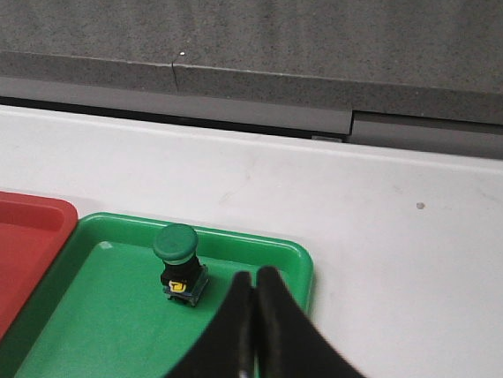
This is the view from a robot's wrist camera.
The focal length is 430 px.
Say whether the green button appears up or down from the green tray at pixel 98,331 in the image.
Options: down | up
up
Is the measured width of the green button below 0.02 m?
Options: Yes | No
No
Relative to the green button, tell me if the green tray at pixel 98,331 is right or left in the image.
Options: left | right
left
